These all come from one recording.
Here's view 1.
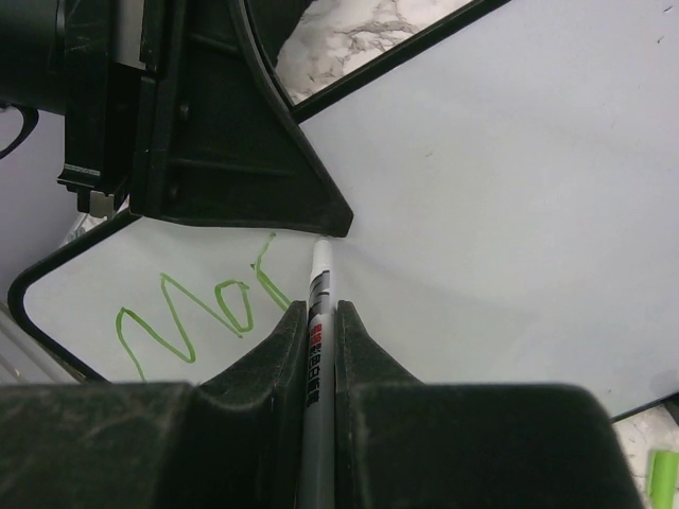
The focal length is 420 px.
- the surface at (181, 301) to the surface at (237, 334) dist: 3.2 centimetres
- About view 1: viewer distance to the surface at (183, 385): 3.5 centimetres
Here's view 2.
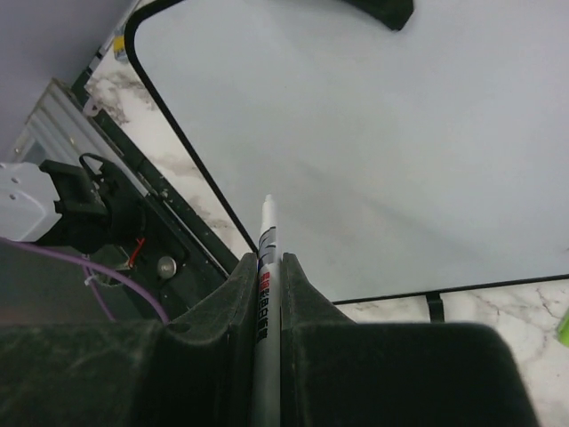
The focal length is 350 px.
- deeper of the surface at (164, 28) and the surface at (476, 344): The surface at (164, 28)
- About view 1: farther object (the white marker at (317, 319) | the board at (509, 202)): The board
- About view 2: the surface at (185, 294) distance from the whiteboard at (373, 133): 33.3 centimetres
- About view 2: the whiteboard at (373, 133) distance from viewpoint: 21.9 centimetres
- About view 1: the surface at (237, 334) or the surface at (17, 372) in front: The surface at (237, 334)
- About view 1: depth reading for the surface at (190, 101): 13.5 centimetres
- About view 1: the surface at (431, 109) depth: 16.0 centimetres
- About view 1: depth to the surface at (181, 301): 19.5 centimetres
